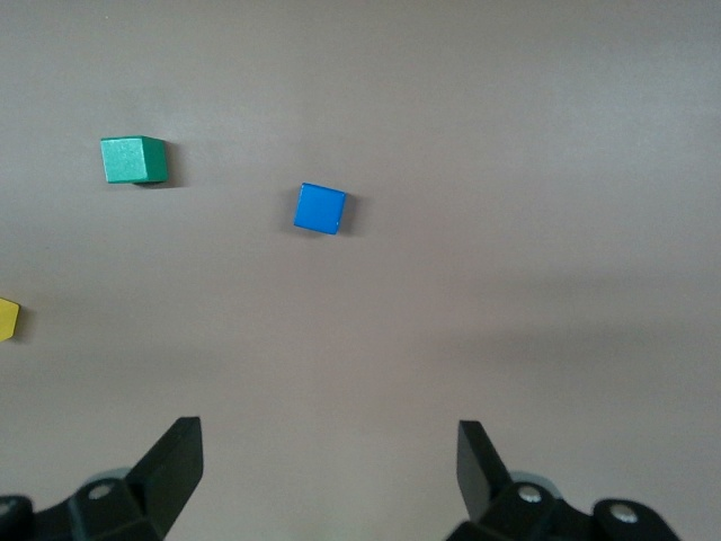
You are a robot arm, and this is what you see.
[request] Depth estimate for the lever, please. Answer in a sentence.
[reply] I can't tell, because I don't see any lever.
[request] Where in the image do you see a blue block, and how far from the camera (in centimeters)?
[reply] x=320, y=209, 46.5 centimetres
[request] camera to point x=347, y=400 distance pls
Answer in a sentence.
[reply] Point x=347, y=400 sits about 58.1 centimetres away.
